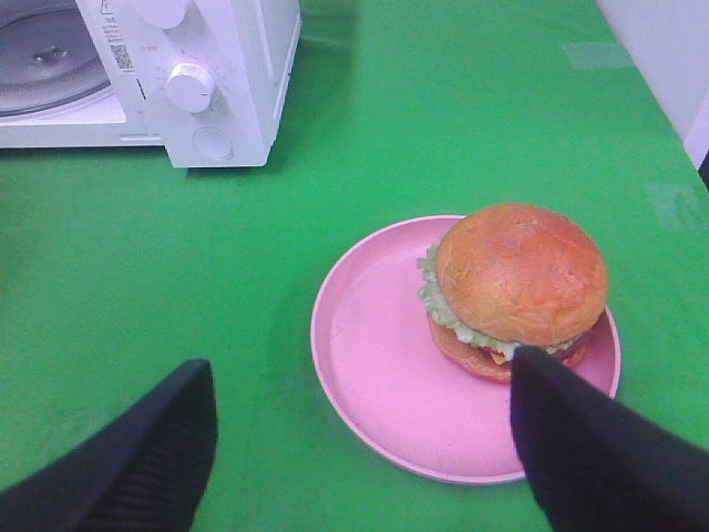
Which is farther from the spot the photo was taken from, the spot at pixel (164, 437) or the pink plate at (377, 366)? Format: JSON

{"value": "pink plate at (377, 366)"}

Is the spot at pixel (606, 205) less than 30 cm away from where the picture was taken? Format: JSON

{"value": false}

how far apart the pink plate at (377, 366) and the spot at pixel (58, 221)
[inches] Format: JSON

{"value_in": 13.1}

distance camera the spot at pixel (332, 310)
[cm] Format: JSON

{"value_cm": 42.4}

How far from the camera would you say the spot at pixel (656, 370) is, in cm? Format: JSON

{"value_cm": 39.1}

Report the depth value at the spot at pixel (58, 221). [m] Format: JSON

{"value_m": 0.518}

